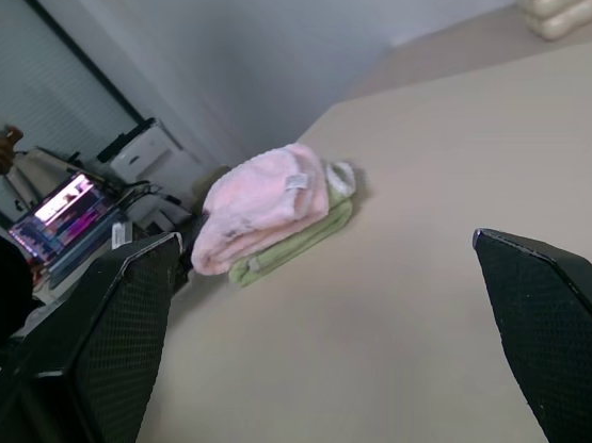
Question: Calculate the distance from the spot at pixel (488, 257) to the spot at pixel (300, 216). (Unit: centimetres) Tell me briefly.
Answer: Just about 34.7 centimeters.

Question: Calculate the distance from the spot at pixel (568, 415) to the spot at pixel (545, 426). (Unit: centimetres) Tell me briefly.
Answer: Just about 0.8 centimeters.

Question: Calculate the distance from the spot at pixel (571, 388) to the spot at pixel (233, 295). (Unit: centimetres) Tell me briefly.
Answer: Just about 44.8 centimeters.

